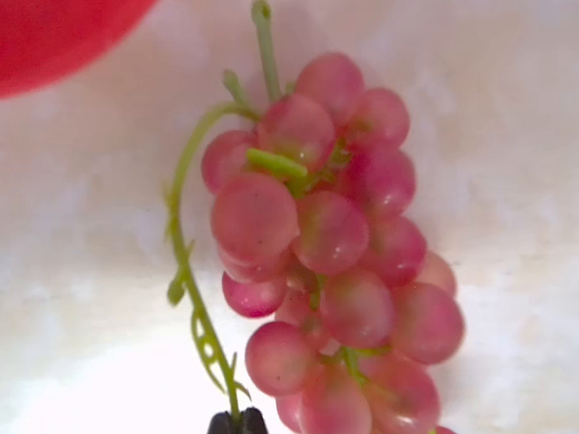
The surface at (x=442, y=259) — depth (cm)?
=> 14.4
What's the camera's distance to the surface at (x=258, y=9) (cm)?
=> 12.5
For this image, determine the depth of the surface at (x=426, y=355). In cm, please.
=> 10.6
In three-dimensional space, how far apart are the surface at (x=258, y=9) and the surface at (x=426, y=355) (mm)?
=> 99
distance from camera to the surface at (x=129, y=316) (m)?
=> 0.139
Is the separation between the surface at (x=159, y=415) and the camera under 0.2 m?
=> Yes
